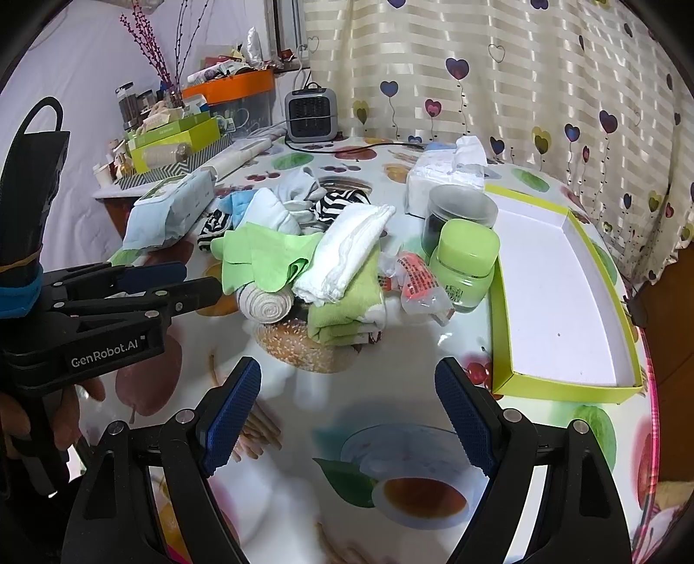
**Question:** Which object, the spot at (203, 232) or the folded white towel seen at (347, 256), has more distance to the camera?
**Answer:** spot at (203, 232)

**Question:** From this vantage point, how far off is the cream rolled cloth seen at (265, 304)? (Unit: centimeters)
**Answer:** 18.0

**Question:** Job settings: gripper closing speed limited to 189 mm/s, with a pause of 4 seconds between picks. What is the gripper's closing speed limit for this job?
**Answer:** 189 mm/s

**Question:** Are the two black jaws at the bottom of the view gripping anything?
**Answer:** No, the jaws are apart with nothing held between them.

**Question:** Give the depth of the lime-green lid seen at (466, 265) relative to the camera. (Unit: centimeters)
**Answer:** 17.7

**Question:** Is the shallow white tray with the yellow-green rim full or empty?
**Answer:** The shallow tray is empty.

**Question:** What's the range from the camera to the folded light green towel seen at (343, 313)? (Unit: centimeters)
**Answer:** 17.7

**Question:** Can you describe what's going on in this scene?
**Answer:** A table with a food-patterned cover holds a pile of cloths and towels, a couple of jars and a shallow white tray with a yellow-green rim. Behind it hangs a pale striped curtain decorated with hearts, and more household items are stacked at the back left. Black gripper jaws reach in from the bottom, and another gripper device is visible on the left.

